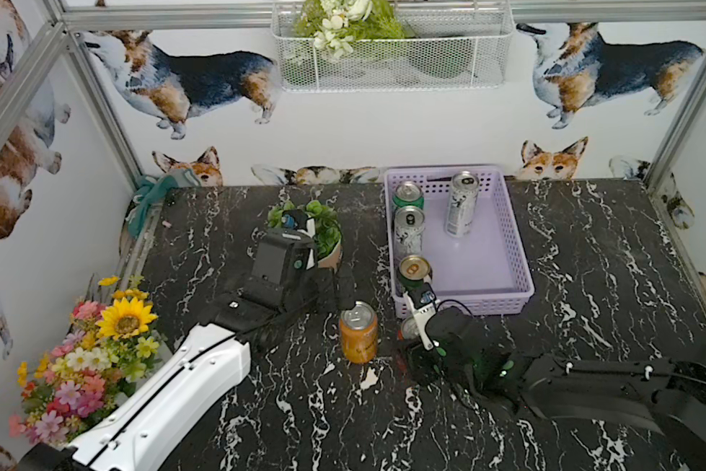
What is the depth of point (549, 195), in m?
1.229
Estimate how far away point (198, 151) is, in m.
1.206
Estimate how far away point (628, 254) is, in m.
1.118
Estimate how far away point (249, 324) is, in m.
0.578
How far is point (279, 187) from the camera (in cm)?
125.4
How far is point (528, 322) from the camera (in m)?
1.012
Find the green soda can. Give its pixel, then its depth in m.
(407, 192), 1.074 m
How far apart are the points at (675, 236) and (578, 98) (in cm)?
39.3
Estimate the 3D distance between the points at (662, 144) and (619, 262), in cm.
31.2
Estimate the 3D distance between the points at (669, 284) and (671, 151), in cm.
31.1
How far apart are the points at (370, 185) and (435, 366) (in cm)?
56.8
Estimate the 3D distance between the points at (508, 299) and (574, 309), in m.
0.148
